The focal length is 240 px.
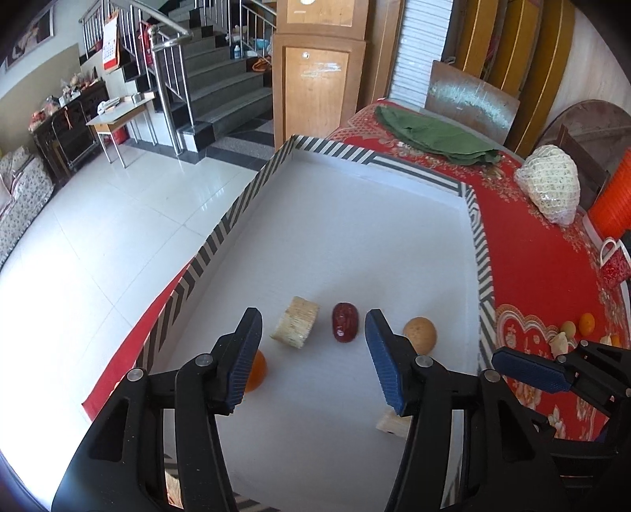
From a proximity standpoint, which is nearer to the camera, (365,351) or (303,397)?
(303,397)

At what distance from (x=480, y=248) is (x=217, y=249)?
232 mm

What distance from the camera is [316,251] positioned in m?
0.207

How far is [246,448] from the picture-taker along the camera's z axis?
11.6cm

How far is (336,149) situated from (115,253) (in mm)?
1438

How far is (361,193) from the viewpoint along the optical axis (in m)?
0.254

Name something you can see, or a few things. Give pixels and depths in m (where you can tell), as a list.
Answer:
- red tablecloth (532, 252)
- folded green cloth (438, 136): 0.347 m

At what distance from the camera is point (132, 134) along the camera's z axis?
1.824 m

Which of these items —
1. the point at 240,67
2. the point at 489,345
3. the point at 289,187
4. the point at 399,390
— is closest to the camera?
the point at 399,390

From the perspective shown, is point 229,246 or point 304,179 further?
point 304,179

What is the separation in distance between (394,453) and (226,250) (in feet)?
0.666

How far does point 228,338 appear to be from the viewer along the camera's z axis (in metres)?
0.092

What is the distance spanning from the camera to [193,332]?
159 millimetres

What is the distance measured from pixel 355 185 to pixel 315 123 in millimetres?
926

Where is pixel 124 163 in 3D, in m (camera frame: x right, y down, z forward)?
(-1.679, -0.840, 1.555)

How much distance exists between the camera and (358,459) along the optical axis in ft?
0.377

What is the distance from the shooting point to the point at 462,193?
0.240 metres

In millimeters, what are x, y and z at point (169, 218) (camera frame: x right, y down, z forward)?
(-847, -230, 1250)
